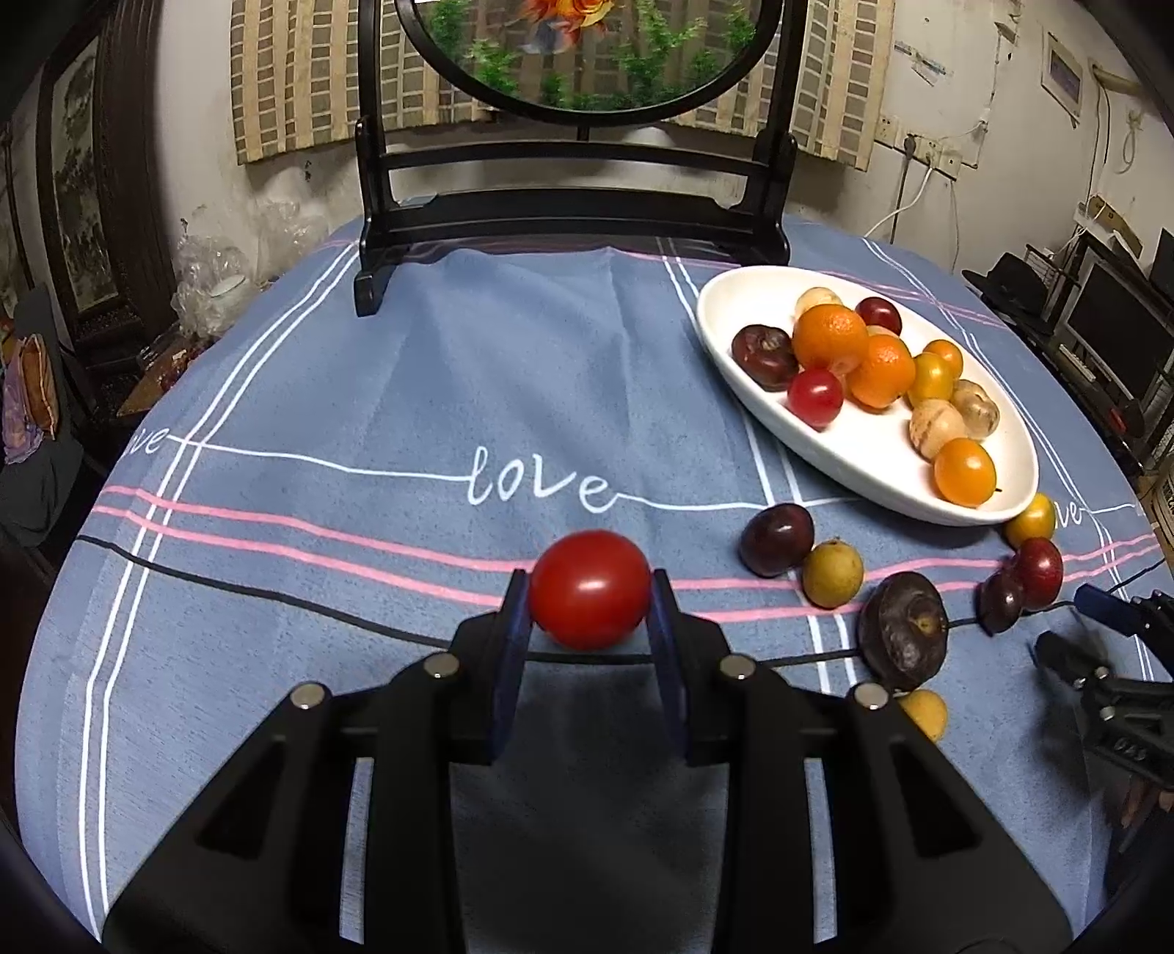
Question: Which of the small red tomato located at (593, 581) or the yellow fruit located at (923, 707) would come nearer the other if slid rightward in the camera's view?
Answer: the small red tomato

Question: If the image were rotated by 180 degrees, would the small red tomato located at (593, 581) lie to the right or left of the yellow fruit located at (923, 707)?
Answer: right

